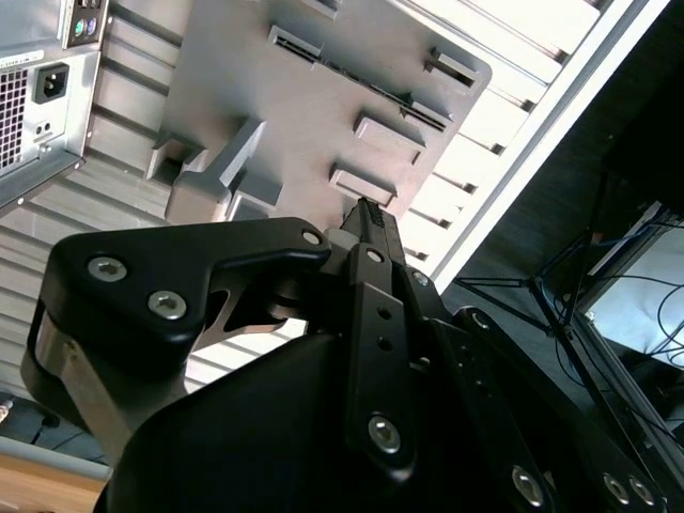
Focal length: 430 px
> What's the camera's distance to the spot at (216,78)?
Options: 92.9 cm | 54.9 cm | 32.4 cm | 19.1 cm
32.4 cm
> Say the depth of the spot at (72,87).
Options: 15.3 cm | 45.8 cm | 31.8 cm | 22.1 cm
31.8 cm
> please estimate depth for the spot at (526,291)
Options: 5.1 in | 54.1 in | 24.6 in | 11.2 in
54.1 in
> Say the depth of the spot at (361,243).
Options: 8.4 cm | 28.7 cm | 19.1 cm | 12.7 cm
12.7 cm
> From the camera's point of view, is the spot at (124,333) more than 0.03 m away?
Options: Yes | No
Yes
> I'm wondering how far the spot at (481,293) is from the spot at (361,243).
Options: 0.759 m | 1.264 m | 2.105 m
1.264 m
